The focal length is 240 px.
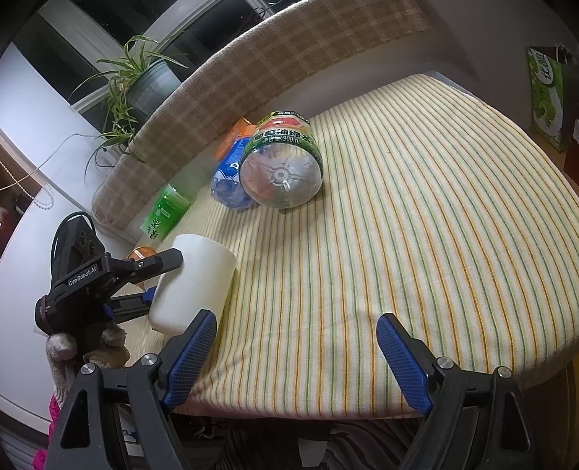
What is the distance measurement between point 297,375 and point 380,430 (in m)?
0.185

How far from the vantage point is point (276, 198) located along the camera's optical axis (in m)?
0.238

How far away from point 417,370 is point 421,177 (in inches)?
6.63

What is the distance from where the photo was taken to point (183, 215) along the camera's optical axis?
1.482 feet

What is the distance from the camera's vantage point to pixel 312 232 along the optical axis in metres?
0.218

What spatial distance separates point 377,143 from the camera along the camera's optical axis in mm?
239

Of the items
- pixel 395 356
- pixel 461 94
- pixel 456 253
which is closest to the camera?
pixel 395 356

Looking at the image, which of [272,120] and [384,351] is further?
[272,120]

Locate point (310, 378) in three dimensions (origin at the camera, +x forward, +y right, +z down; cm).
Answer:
(14.1, 1.4, 9.9)

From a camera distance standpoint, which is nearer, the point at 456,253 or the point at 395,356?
the point at 395,356

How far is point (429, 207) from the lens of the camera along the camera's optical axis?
0.161m

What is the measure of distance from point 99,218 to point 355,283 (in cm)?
73.0

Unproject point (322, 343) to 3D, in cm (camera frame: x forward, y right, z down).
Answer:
(15.1, 2.3, 7.6)

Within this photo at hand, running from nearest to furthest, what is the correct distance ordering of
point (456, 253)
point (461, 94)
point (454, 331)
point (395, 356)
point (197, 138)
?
point (395, 356)
point (454, 331)
point (456, 253)
point (461, 94)
point (197, 138)

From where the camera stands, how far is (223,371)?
0.595 feet

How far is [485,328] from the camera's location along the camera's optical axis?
93 millimetres

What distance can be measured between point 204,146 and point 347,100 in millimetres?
284

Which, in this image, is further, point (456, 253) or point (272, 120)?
point (272, 120)

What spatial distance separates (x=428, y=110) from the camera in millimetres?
220

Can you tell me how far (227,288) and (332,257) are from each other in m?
0.107

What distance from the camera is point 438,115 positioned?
0.679 feet

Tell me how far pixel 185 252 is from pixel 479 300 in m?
0.234

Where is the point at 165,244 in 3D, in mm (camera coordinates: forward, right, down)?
(432, -253, 17)
